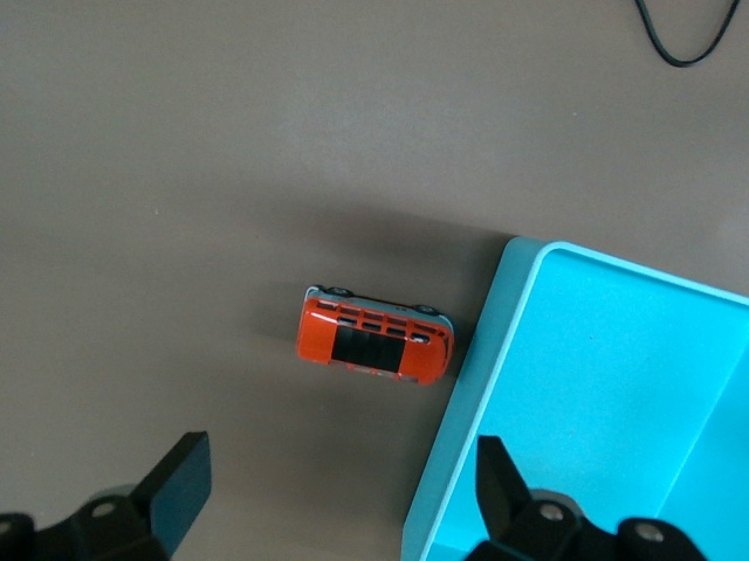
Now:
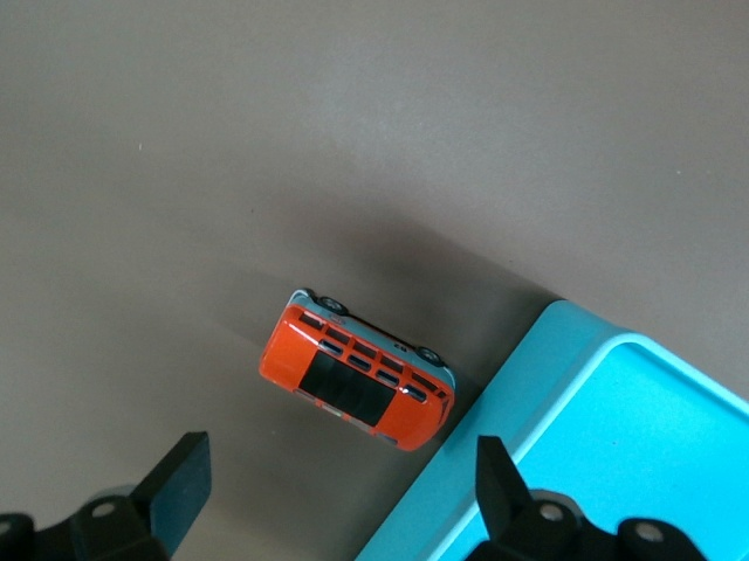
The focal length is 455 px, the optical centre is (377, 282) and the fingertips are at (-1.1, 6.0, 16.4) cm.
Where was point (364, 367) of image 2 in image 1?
[376, 329]
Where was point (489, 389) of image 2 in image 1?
[480, 324]
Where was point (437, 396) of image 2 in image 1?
[438, 336]
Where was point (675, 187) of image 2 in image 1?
[576, 126]
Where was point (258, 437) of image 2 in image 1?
[311, 415]
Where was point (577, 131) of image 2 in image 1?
[488, 104]
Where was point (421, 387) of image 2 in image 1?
[424, 332]
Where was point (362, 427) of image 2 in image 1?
[388, 375]
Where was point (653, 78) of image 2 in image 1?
[533, 49]
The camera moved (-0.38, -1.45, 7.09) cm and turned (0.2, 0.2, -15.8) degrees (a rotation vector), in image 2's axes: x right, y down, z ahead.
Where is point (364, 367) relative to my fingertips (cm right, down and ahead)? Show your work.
Match in image 1: (376, 329)
Lens distortion: small
With the camera's turn undone = (376, 329) rotated by (-0.2, -0.2, 15.8) degrees = (361, 328)
Shift in y = 328 - 367 = -39 px
Pixels from centre = 328 - 282 = 46 px
Depth = (focal length * move down - pixels from centre * move ahead) / shift = (455 * (-1.45) - 46 * 7.09) / (-39) = (-659.75 - 326.14) / (-39) = -985.89 / (-39) = 25.3 cm
Right of the camera = (x - centre x) * depth / focal length = (364 - 377) * 25.3 / 455 = -0.7 cm
Down from the camera = (y - centre y) * depth / focal length = (367 - 282) * 25.3 / 455 = 4.7 cm
Offset = (right, down, depth) - fingertips = (-0.7, 4.7, 25.3) - (-1.1, 6.0, 16.4) = (0.4, -1.3, 8.9) cm
Between the fingers? no
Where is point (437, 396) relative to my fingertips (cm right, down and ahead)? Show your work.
Match in image 1: (438, 336)
Lens distortion: small
With the camera's turn undone = (438, 336) rotated by (-0.2, -0.2, 15.8) degrees = (419, 352)
Shift in y = 352 - 396 = -44 px
Pixels from centre = 352 - 282 = 70 px
Depth = (focal length * move down - pixels from centre * move ahead) / shift = (455 * (-1.45) - 70 * 7.09) / (-44) = (-659.75 - 496.3) / (-44) = -1156.05 / (-44) = 26.3 cm
Right of the camera = (x - centre x) * depth / focal length = (437 - 377) * 26.3 / 455 = 3.5 cm
Down from the camera = (y - centre y) * depth / focal length = (396 - 282) * 26.3 / 455 = 6.6 cm
Offset = (right, down, depth) - fingertips = (3.5, 6.6, 26.3) - (-1.1, 6.0, 16.4) = (4.6, 0.6, 9.9) cm
Between the fingers? no
